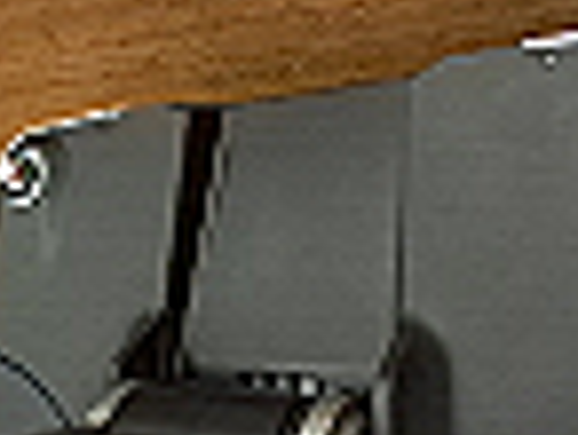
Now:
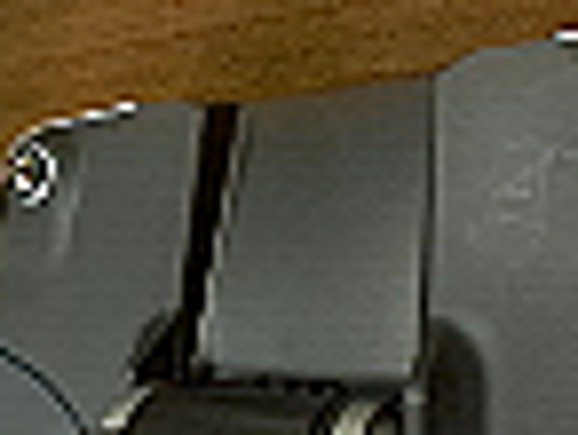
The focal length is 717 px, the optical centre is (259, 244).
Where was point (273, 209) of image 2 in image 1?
[254, 210]
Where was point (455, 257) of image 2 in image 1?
[424, 256]
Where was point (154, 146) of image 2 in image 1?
[139, 151]
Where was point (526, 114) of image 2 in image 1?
[492, 119]
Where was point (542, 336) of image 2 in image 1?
[505, 332]
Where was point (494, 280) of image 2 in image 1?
[461, 279]
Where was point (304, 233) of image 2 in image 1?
[284, 233]
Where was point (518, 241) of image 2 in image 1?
[484, 241]
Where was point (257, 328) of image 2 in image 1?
[238, 325]
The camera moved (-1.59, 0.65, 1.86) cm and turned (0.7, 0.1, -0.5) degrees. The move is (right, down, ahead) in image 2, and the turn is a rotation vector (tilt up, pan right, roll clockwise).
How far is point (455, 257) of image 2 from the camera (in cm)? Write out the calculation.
Same point in image 1: (424, 256)
Lens distortion: small
Without the rotation = (424, 256) rotated by (-0.7, -0.1, 0.5) degrees = (423, 266)
Parallax in x = 423 - 455 = -32 px
Pixels from centre = 423 - 259 = 164 px
Depth = (focal length × move right - pixels from centre × move ahead) / parallax = (717 × (-1.59) - 164 × 1.86) / (-32) = (-1140.03 - 305.04) / (-32) = -1445.07 / (-32) = 45.2 cm
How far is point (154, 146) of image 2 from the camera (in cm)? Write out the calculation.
Same point in image 1: (139, 151)
Lens distortion: small
Without the rotation = (139, 151) rotated by (-0.7, -0.1, 0.5) degrees = (139, 159)
Parallax in x = 139 - 154 = -15 px
Pixels from centre = 139 - 259 = -120 px
Depth = (focal length × move right - pixels from centre × move ahead) / parallax = (717 × (-1.59) - (-120) × 1.86) / (-15) = (-1140.03 - (-223.2)) / (-15) = -916.83 / (-15) = 61.1 cm
